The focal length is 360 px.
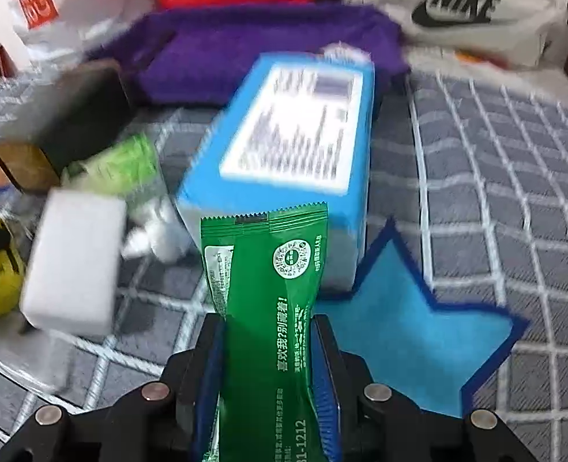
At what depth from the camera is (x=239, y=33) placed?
0.414 m

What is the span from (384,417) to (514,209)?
0.209m

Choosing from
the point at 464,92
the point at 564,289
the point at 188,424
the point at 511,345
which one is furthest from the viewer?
the point at 464,92

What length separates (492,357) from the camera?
154mm

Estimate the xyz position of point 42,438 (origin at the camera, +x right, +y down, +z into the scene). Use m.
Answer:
(-0.051, 0.044, 0.053)

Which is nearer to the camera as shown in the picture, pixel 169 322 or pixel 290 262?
pixel 290 262

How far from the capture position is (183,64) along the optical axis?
14.50 inches

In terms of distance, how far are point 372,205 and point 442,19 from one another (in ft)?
1.019

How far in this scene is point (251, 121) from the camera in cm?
19.7

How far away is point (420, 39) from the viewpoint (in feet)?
1.275

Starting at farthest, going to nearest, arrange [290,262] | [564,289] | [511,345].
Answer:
1. [564,289]
2. [511,345]
3. [290,262]

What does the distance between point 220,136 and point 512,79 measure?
1.264 ft

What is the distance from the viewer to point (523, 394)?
0.466 ft

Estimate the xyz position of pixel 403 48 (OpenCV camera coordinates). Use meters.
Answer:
(0.153, -0.229, 0.387)

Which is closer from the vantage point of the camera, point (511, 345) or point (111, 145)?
point (511, 345)

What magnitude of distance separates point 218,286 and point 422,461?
0.313 feet

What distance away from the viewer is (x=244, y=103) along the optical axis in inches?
8.26

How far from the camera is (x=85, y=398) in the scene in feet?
0.517

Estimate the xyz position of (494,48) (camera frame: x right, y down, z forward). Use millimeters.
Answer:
(279, -239, 362)

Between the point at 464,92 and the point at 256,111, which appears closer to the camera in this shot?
the point at 256,111

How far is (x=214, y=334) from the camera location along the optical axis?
106 millimetres

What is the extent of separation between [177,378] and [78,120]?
0.797 ft

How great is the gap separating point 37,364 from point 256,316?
15.6 cm
